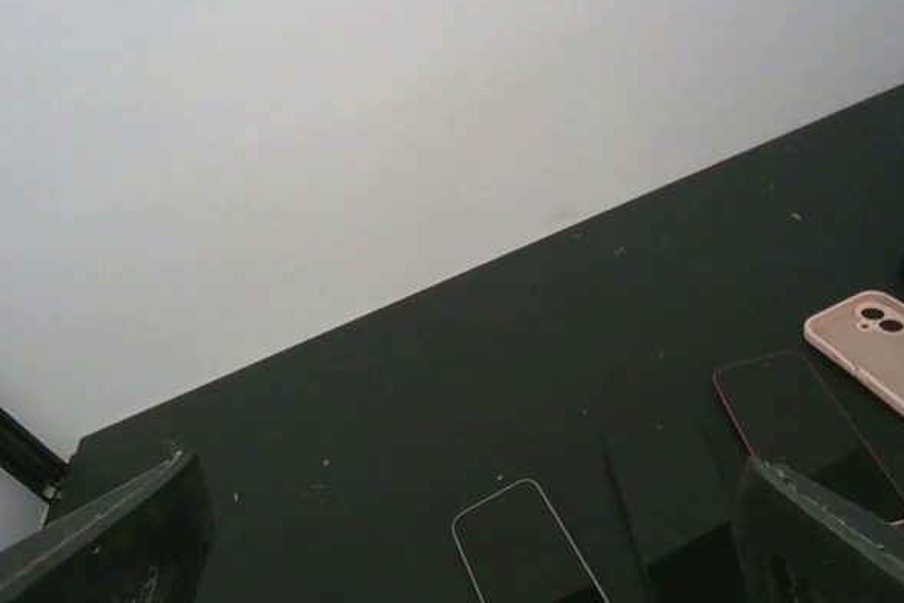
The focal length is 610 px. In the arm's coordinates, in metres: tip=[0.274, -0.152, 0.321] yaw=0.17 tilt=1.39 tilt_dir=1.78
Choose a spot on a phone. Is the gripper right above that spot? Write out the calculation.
Phone: at (544, 599)
Going straight down, the gripper lands: below the image
Offset right in the image ~ -0.034 m
Offset up in the image ~ 0.136 m
Image right, in the arm's axes = (cos(yaw), sin(yaw)) = (cos(0.17), sin(0.17)) = (0.986, 0.169)
Image up, in the arm's axes = (-sin(yaw), cos(yaw)) = (-0.169, 0.986)
Move = offset right * image right + offset up * image up = -0.034 * (0.986, 0.169) + 0.136 * (-0.169, 0.986) = (-0.057, 0.128) m
Target = tip + move = (0.274, -0.152) + (-0.057, 0.128) = (0.217, -0.024) m
Distance to move = sqrt((-0.057)**2 + 0.128**2) = 0.140 m
Lined up (within 0.02 m)? 0.140 >= 0.02, so no
